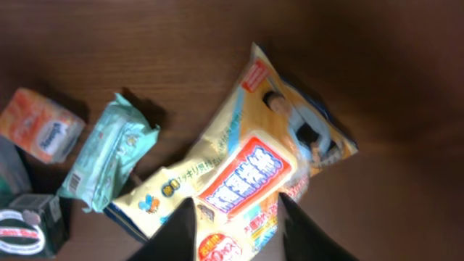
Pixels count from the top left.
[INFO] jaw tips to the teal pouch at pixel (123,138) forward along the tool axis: 13.0cm
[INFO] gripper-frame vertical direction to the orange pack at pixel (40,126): down
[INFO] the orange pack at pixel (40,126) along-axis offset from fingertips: 14.6cm
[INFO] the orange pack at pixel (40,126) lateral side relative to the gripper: left
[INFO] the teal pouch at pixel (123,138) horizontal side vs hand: left
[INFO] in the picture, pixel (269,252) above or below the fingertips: below
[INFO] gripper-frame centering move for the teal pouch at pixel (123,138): 10.3cm left, 3.0cm down
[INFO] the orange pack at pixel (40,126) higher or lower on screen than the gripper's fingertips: higher
